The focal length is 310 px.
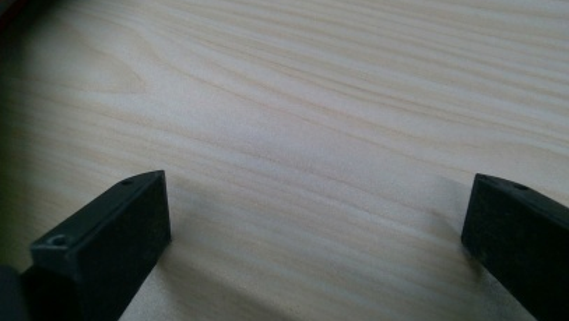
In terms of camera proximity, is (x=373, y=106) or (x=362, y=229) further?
(x=373, y=106)

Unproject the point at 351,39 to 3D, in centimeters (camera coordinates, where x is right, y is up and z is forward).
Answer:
(3.0, 5.4, 13.6)

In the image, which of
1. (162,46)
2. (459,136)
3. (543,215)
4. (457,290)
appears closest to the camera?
(543,215)

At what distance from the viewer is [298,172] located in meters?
0.105

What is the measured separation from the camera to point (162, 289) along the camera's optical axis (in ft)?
0.289

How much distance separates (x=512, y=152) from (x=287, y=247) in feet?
0.286

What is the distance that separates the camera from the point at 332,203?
100 mm

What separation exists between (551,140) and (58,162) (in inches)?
7.04

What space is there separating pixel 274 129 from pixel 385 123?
42 mm

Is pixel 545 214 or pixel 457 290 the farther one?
pixel 457 290

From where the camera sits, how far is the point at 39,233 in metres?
0.096

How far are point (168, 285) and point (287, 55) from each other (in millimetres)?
99

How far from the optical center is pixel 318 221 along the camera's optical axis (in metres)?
0.097

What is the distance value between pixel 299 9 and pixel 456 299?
13.4 centimetres

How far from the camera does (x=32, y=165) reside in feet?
0.352

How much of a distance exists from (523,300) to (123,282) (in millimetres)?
85

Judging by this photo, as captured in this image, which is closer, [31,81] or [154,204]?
[154,204]

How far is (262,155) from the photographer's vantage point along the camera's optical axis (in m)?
0.109

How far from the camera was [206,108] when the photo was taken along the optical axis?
0.389ft

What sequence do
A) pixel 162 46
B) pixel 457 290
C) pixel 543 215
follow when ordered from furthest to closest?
1. pixel 162 46
2. pixel 457 290
3. pixel 543 215

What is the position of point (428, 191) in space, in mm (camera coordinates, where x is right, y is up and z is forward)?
(48, -11, 101)

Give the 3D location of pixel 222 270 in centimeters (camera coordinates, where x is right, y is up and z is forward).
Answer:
(-1.8, -3.3, 9.1)

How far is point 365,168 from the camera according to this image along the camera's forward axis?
106 millimetres
